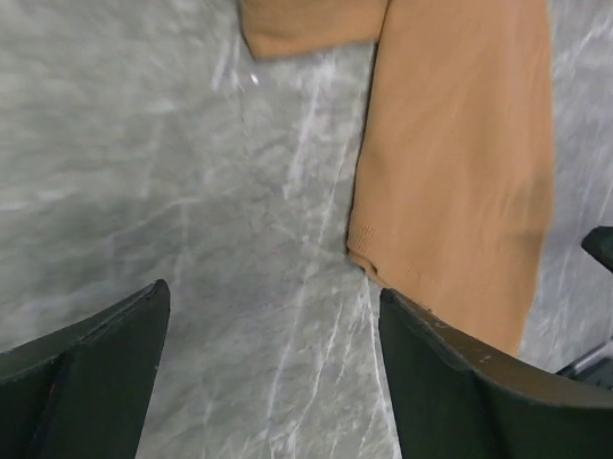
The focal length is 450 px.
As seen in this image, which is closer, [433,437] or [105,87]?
[433,437]

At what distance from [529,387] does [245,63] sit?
0.186 metres

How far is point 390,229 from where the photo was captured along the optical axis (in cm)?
27.7

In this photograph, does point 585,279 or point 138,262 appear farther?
point 585,279

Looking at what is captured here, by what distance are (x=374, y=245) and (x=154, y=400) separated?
0.148 meters

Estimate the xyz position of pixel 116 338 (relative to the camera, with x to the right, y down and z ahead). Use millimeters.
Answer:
(-45, 26, 103)

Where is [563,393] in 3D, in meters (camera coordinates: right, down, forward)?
(0.039, 0.025, 0.067)

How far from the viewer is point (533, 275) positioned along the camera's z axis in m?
0.385

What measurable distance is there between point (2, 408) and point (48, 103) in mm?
135

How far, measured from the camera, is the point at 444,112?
0.297 meters

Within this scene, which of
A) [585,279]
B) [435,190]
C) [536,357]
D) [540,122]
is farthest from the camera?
[585,279]

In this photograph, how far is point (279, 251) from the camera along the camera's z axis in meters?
0.230

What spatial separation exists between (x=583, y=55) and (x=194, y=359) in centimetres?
43.0

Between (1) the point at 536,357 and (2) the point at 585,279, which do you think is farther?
(2) the point at 585,279

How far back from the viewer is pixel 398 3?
0.248 metres

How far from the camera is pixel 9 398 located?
6.4 cm

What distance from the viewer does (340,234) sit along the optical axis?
10.01 inches

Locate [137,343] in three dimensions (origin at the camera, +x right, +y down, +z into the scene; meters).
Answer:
(-0.046, 0.031, 0.118)

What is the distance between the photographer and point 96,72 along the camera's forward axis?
172mm

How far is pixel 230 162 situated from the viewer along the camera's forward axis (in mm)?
210

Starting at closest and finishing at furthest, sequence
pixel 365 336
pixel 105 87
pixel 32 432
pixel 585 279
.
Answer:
pixel 32 432 → pixel 105 87 → pixel 365 336 → pixel 585 279

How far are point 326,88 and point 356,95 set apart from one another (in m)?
0.022

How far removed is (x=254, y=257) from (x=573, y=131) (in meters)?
0.347
